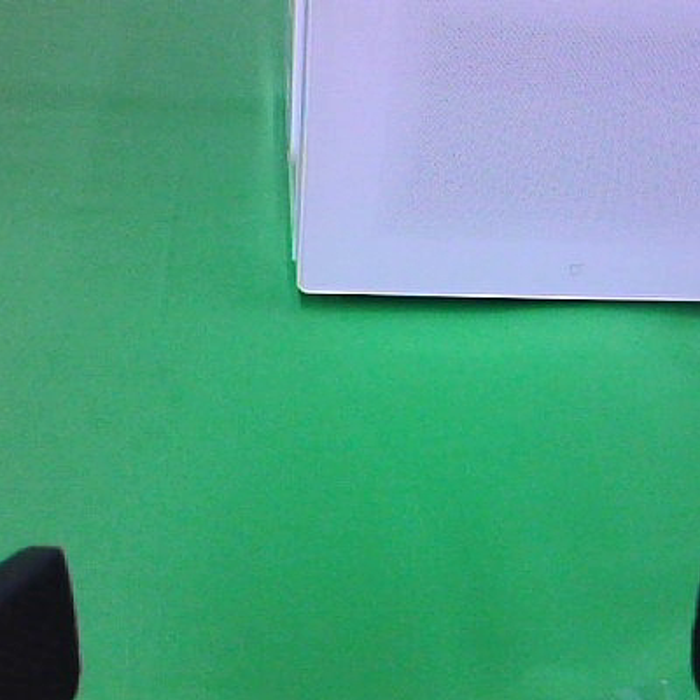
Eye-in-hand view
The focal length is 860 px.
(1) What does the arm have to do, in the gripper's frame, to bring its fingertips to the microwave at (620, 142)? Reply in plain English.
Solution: Looks like 5.2 inches to the right, 1.0 inches up and 15.3 inches forward.
